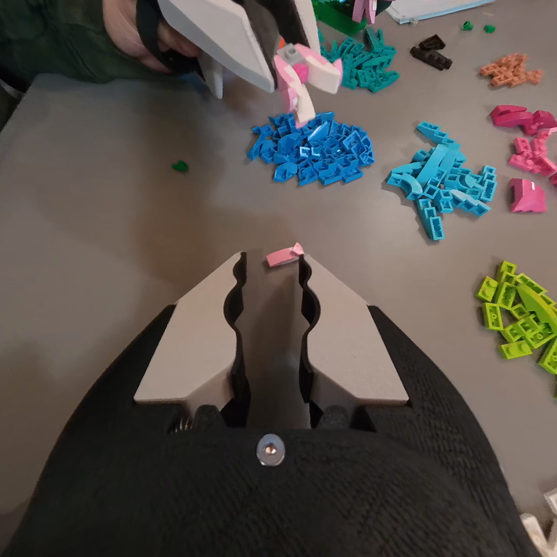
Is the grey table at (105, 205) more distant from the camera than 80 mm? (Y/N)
Y
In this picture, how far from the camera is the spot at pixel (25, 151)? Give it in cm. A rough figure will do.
Somewhere near 18 cm.
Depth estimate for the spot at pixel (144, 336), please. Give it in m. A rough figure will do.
Maybe 0.08 m.
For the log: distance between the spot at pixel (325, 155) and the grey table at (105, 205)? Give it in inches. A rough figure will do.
~7 in
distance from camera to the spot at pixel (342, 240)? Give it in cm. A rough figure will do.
The spot at pixel (342, 240) sits about 17 cm away.
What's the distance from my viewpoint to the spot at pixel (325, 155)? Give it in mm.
The spot at pixel (325, 155) sits about 193 mm away.
